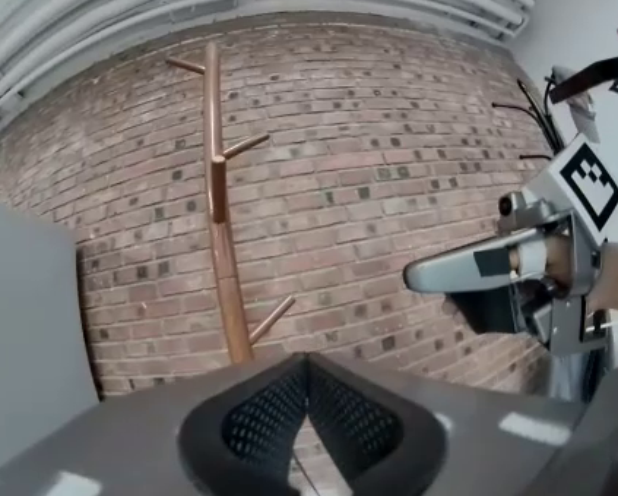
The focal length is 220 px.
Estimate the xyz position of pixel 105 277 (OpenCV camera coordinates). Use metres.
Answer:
(-0.658, 0.094, 0.560)

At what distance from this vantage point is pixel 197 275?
590mm

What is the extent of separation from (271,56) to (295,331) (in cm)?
104.6

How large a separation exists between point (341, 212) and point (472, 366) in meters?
0.703

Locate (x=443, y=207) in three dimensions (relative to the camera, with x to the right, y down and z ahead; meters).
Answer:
(0.463, -0.142, 0.682)

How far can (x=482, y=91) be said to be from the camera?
0.830 meters

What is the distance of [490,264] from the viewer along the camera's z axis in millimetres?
122

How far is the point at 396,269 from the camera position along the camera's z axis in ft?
2.084

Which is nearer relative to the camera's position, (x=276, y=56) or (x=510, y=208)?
(x=510, y=208)

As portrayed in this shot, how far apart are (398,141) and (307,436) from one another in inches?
38.82

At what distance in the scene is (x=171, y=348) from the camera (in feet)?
1.810

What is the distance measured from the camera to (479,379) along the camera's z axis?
59.9 centimetres

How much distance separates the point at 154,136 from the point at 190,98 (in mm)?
199

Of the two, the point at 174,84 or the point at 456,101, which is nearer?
the point at 174,84

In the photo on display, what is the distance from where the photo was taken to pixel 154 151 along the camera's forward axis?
63.3 centimetres

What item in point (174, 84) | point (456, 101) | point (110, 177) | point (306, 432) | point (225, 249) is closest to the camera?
point (225, 249)

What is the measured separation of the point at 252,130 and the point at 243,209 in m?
0.281

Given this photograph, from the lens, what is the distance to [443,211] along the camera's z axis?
680 millimetres

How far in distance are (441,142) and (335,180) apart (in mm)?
482

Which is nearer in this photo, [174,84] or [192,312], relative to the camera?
[192,312]

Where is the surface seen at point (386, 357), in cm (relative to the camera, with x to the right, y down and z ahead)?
(23.1, 32.7, 59.5)

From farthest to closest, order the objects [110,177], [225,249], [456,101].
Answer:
[456,101] > [110,177] > [225,249]

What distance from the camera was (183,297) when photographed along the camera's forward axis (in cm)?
57.7
